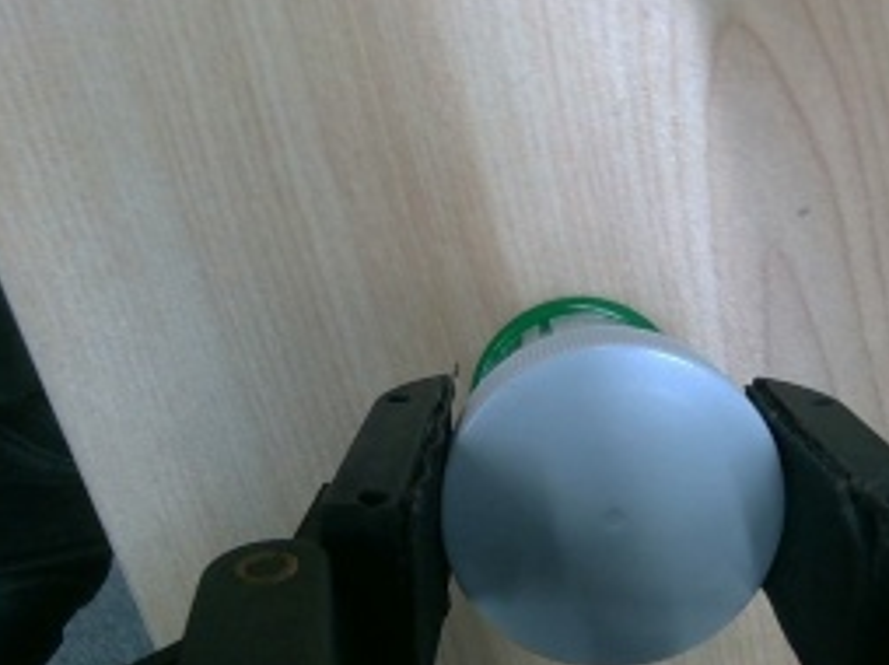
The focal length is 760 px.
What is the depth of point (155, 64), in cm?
12.7
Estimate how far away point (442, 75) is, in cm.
12.8
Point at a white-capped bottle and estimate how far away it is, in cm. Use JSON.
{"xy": [607, 509], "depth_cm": 7.9}
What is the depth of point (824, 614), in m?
0.076
